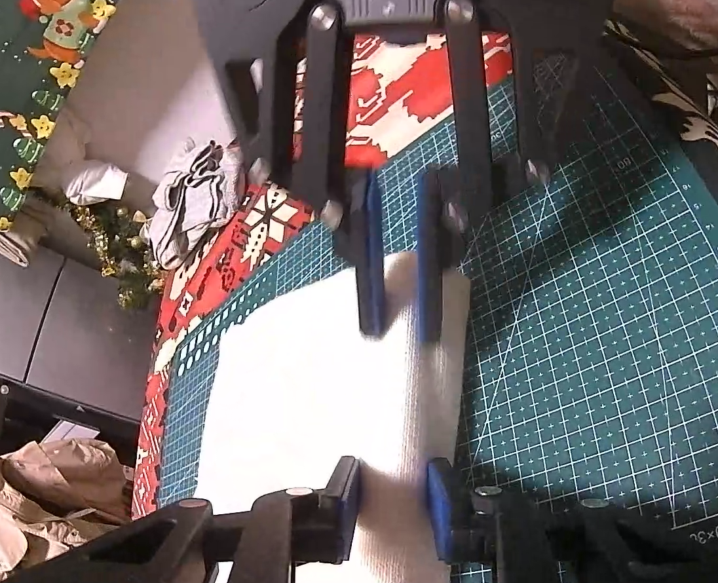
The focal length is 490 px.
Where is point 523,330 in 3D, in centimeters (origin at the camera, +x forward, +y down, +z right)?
(17.8, 1.4, 6.2)

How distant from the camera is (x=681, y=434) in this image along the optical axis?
0.382 ft

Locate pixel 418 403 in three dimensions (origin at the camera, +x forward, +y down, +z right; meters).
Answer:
(0.165, 0.039, 0.021)

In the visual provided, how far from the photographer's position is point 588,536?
7.6 cm

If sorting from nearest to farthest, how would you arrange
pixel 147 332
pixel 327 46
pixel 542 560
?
1. pixel 542 560
2. pixel 327 46
3. pixel 147 332

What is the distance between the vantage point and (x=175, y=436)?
1.321 ft

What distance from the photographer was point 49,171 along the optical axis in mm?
1212

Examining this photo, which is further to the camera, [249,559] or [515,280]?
[515,280]

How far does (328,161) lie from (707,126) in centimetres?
14.9

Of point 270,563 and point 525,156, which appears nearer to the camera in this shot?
point 270,563

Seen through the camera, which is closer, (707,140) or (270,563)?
(270,563)

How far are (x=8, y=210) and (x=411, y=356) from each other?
1472mm

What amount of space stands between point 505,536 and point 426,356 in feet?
0.319

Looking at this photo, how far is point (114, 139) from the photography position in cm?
125.1

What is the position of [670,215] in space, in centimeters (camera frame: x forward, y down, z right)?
(14.8, -3.1, 11.0)

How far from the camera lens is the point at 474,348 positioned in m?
0.192

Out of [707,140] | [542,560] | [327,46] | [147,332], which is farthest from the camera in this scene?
[147,332]

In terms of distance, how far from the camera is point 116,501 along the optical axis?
1.029 m

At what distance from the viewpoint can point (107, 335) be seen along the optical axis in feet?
5.139

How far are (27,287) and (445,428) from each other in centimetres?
170.0

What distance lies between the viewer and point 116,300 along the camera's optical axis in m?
1.640

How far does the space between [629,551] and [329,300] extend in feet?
0.534

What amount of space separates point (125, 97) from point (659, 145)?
1.326 meters
